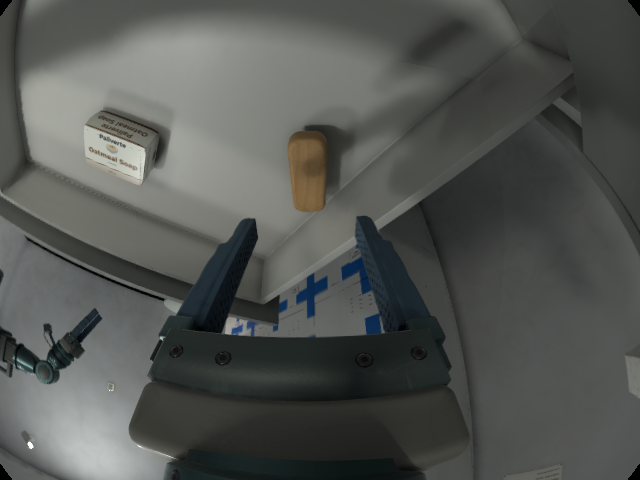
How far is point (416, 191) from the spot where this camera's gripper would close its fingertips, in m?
0.097

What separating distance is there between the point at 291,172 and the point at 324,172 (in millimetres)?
32

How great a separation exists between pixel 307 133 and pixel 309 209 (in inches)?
3.52

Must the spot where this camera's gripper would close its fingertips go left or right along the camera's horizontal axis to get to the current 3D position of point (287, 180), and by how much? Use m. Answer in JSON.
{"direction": "left", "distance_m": 0.028}

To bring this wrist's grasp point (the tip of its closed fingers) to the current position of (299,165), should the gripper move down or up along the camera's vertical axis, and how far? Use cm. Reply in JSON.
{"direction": "up", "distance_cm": 6.0}

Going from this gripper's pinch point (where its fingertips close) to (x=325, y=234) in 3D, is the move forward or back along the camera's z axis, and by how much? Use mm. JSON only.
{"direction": "forward", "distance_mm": 108}

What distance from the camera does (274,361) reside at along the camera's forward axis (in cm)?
5.4

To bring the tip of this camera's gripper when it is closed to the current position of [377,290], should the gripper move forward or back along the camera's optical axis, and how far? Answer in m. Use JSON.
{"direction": "back", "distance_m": 0.060}

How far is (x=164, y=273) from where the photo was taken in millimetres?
289

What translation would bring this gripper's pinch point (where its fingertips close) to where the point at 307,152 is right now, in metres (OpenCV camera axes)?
(-0.001, -0.069, 0.032)

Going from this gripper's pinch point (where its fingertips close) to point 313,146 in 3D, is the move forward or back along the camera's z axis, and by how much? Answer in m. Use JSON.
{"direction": "forward", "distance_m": 0.027}

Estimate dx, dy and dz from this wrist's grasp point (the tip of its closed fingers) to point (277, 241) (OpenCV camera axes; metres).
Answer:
(-0.057, 0.012, 0.199)

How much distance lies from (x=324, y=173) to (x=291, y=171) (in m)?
0.032

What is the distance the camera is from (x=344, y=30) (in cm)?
13.5

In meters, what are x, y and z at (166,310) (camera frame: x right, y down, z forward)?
(-1.797, 0.825, 2.262)

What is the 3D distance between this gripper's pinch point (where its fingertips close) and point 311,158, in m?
0.075

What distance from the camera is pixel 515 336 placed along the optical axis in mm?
536

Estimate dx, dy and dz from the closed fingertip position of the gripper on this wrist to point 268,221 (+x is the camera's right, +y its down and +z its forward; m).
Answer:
(-0.063, -0.017, 0.159)

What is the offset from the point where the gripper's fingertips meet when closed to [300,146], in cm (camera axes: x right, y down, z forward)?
(-0.7, -7.3, 2.6)

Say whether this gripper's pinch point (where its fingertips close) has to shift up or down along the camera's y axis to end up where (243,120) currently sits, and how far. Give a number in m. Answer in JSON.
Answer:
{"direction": "up", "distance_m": 0.107}
